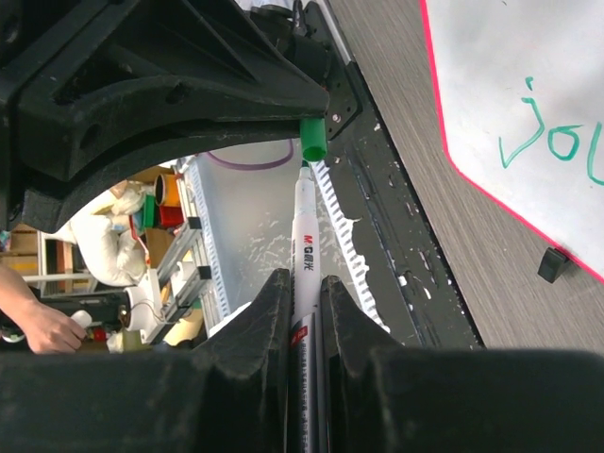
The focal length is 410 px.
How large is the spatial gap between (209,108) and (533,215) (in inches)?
10.12

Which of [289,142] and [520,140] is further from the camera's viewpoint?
[289,142]

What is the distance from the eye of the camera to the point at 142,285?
1.078 m

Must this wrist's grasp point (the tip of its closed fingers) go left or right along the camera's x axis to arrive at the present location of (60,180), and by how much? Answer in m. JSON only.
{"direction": "left", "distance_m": 0.064}

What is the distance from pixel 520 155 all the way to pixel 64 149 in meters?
0.262

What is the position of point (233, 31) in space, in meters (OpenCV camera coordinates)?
(-0.028, -0.079, 0.167)

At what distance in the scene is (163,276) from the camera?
1.025 meters

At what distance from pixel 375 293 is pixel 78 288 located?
372.5 cm

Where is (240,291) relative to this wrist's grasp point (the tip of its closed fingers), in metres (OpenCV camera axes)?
(-0.114, 0.097, 0.595)

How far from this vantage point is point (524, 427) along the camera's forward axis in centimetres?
3.0

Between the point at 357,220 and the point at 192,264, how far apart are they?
0.511m

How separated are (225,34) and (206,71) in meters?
0.028

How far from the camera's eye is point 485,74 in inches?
9.63

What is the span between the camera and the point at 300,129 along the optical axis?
0.182 m

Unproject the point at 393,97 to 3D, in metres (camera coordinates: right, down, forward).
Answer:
(0.103, -0.145, 0.458)

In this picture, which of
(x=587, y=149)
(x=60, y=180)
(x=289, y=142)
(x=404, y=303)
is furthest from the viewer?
(x=289, y=142)

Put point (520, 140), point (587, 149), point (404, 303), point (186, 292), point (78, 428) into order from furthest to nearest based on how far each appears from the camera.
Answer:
1. point (186, 292)
2. point (404, 303)
3. point (520, 140)
4. point (587, 149)
5. point (78, 428)

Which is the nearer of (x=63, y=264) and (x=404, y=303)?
(x=404, y=303)

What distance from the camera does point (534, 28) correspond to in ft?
0.629

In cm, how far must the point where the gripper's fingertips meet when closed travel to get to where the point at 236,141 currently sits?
6.4

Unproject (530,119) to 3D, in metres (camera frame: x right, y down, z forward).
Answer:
(0.134, -0.063, 0.234)

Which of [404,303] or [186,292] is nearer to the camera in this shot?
[404,303]

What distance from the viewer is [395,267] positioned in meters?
0.451

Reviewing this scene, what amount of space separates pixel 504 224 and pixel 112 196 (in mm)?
3207

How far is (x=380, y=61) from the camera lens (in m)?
0.474

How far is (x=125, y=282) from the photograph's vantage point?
320.6 cm

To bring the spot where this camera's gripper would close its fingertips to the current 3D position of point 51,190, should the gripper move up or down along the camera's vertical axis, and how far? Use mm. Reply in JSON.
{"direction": "up", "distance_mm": 30}
